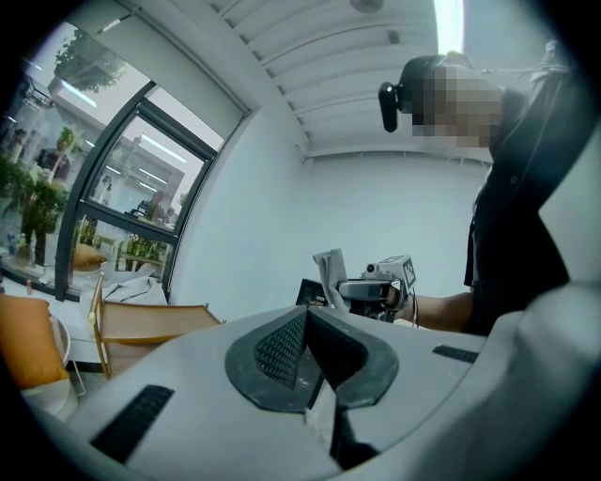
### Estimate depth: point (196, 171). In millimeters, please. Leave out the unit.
1036

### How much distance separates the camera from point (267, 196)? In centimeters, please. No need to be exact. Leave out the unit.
145

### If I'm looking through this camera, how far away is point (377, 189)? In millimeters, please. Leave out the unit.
1464

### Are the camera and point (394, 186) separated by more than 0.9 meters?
yes

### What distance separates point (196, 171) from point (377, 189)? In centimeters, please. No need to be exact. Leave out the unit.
187

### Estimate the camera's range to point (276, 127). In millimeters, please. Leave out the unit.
1395

